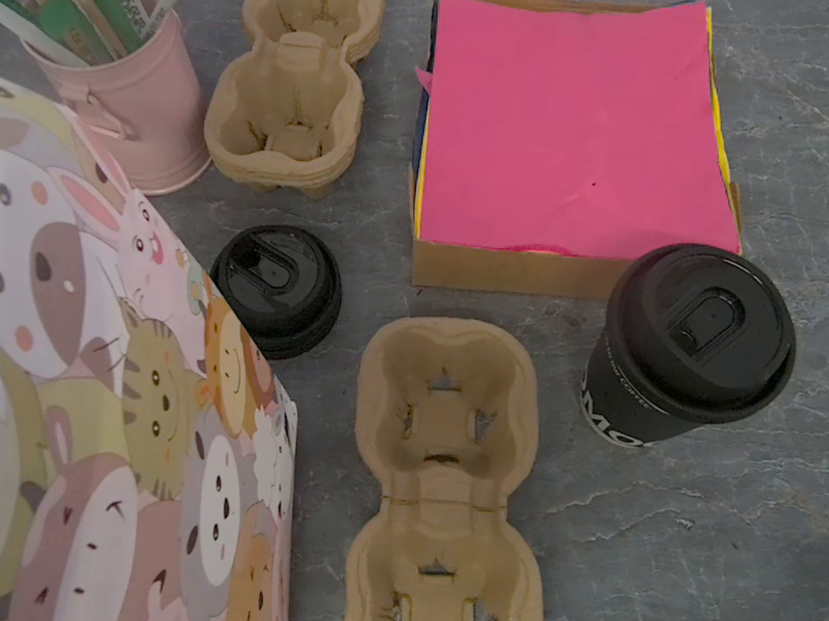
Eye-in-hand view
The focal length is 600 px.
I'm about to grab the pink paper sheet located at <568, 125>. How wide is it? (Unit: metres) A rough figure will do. Around 0.20 metres, I'd say.
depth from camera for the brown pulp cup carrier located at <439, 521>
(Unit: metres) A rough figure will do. It's roughly 0.33 metres from the lens.
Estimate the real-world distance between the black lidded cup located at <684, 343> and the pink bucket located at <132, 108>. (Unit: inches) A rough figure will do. Roughly 14 inches in a straight line.
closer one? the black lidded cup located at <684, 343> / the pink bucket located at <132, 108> I'd say the black lidded cup.
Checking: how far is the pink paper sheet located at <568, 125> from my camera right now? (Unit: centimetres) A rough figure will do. 43 centimetres.
